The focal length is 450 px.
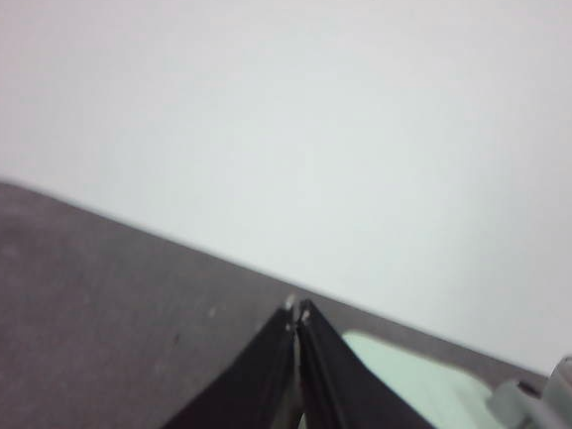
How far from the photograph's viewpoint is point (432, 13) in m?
0.688

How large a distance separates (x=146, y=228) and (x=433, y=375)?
0.497 meters

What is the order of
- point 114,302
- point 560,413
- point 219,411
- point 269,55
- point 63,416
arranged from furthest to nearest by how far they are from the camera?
point 269,55
point 114,302
point 560,413
point 63,416
point 219,411

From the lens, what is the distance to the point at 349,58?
69.8 centimetres

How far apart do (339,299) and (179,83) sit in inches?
17.34

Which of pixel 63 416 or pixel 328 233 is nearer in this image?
pixel 63 416

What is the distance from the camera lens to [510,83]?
716mm

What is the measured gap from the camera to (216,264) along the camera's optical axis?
2.416 feet

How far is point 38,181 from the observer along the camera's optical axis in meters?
0.714

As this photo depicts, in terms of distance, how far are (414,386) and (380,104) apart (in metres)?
0.461

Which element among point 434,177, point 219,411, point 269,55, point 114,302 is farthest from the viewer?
point 434,177

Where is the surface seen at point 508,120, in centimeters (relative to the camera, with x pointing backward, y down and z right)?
(-72.8, -15.4, 36.2)

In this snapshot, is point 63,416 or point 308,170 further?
point 308,170

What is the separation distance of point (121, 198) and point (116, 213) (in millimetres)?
26

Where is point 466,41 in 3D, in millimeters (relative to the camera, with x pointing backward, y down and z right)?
(-699, -272, 283)

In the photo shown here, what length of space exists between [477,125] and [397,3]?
0.761 ft

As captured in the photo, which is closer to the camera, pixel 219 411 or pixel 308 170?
pixel 219 411

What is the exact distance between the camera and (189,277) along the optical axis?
645 millimetres

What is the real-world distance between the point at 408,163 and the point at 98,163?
49.6 centimetres

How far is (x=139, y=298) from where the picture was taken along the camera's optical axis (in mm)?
535

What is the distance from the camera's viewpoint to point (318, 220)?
751 millimetres

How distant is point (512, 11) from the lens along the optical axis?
27.26 inches

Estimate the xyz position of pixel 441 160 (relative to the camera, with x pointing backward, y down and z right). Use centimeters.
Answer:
(-73.8, -8.9, 25.7)
